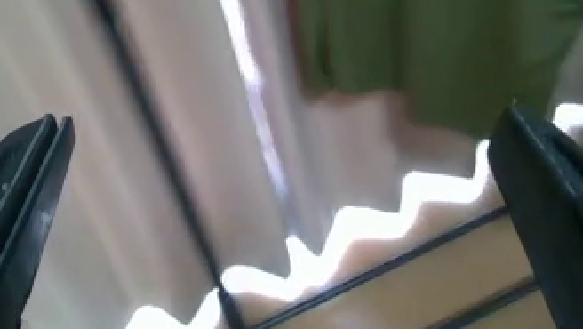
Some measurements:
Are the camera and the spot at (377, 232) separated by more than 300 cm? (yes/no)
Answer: no
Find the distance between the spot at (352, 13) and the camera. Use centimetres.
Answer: 75.5 cm.
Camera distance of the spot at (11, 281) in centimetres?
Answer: Estimated at 12.3 cm.
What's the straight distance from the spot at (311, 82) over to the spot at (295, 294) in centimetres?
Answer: About 45.2 cm apart.
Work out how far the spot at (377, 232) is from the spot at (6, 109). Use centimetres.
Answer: I'd say 74.6 cm.
